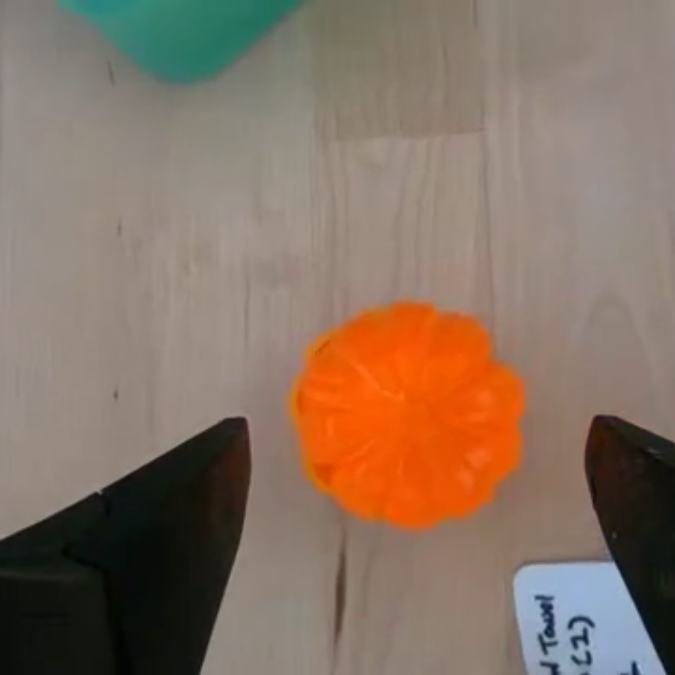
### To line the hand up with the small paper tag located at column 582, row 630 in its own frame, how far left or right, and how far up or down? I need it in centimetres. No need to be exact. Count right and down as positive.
(+4, +5)

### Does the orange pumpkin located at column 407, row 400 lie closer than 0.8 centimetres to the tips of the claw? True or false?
false

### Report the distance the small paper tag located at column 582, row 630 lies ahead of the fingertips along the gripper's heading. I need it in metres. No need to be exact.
0.01

